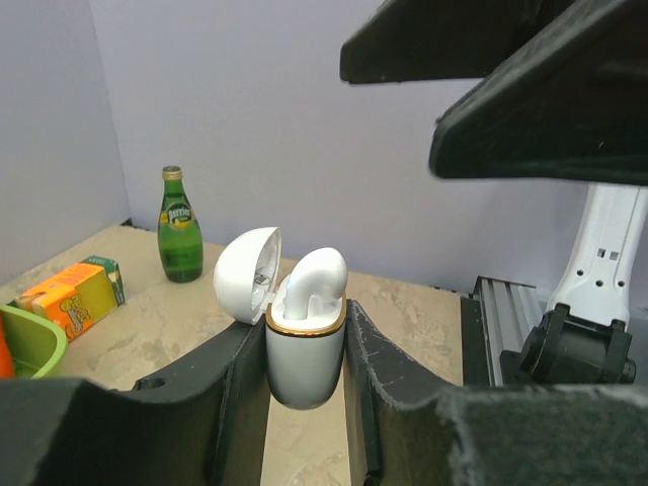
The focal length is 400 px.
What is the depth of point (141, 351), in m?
0.51
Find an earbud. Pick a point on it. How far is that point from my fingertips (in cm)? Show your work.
Where the fingertips would meet: at (308, 311), depth ≈ 14.8 cm
Earbud: at (320, 273), depth ≈ 10.5 cm
Ahead = object depth - fingertip depth = 10.5 - 14.8 = -4.3 cm
Right of the fingertips ≈ 0.6 cm
Down from the fingertips ≈ -1.7 cm
Straight-line distance = √(ahead² + right² + down²) = √((-4.3)² + 0.6² + (-1.7)²) = 4.7 cm
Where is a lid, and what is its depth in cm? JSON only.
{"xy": [246, 270], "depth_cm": 10.3}
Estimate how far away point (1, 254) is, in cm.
60.1
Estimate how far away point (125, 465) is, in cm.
4.2
